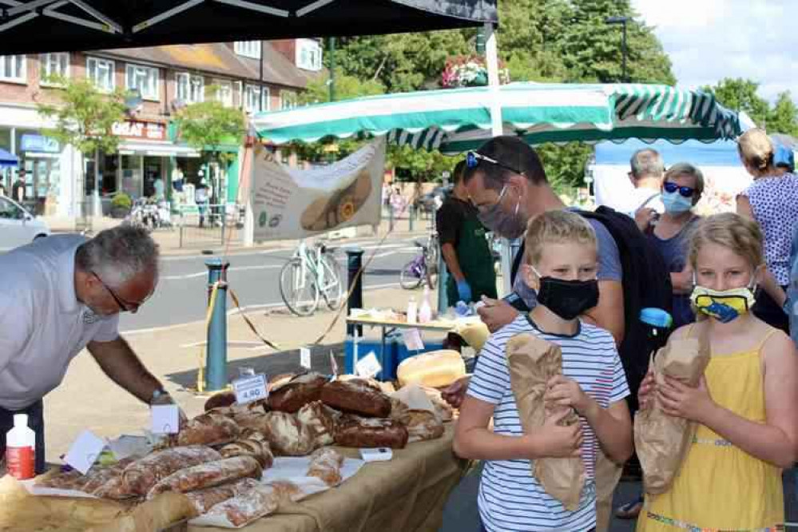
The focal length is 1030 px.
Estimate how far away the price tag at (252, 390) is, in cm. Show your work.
Edge pixels: (233, 393), (267, 384)
Real span ≈ 14.8 cm
Span in the image = √((267 − 233)² + (393 − 384)²) = 35 px
Distance from the camera = focal length × real span ÷ span in the image = 1030 × 14.8 ÷ 35 = 435.5 cm
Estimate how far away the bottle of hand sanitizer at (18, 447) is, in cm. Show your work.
Edge pixels: (20, 413), (20, 480)
Real span ≈ 21.8 cm
Span in the image = 480 − 413 = 67 px
Distance from the camera = focal length × real span ÷ span in the image = 1030 × 21.8 ÷ 67 = 335.1 cm
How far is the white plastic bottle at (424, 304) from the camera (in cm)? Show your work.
Edge pixels: (425, 286), (425, 323)
Real span ≈ 32.1 cm
Span in the image = 323 − 286 = 37 px
Distance from the camera = focal length × real span ÷ span in the image = 1030 × 32.1 ÷ 37 = 893.6 cm
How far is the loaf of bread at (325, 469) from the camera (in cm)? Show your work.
Edge pixels: (328, 447), (328, 486)
Real span ≈ 14.1 cm
Span in the image = 486 − 447 = 39 px
Distance from the camera = focal length × real span ÷ span in the image = 1030 × 14.1 ÷ 39 = 372.4 cm
